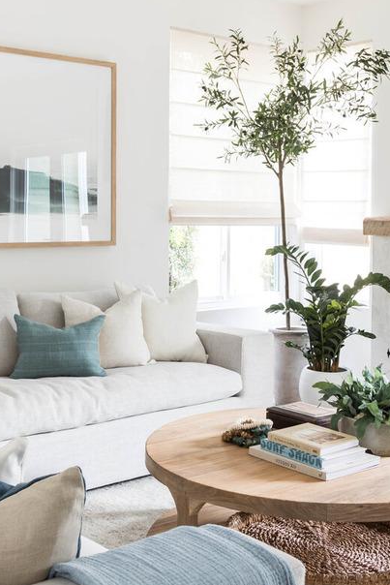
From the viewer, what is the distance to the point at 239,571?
133cm

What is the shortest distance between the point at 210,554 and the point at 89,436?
2.30m

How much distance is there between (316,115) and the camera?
5.90m

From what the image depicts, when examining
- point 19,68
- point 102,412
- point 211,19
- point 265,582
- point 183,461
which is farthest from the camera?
point 211,19

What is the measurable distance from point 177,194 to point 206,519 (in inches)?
106

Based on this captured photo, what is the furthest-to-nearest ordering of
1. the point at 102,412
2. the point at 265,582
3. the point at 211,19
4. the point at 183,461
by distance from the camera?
the point at 211,19 → the point at 102,412 → the point at 183,461 → the point at 265,582

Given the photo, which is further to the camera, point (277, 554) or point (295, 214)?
point (295, 214)

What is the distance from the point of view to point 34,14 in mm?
4640

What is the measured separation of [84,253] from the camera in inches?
194

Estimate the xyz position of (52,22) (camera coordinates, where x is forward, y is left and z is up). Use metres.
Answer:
(4.72, 0.78, 1.47)

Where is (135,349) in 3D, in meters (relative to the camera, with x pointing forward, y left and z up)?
(4.23, 0.29, -0.28)

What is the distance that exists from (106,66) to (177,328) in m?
1.62

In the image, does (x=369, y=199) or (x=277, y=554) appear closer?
(x=277, y=554)

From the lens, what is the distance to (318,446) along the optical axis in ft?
8.55

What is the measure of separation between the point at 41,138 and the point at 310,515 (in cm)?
298

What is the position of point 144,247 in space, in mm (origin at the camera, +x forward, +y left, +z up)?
(5212, 305, 271)

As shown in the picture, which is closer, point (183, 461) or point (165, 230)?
point (183, 461)

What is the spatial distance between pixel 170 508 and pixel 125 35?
2.86 m

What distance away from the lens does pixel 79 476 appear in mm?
1324

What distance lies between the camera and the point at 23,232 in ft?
15.2

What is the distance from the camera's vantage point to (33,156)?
4.63 m

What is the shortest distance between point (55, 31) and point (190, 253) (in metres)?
1.69

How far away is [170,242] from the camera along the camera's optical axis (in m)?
5.61
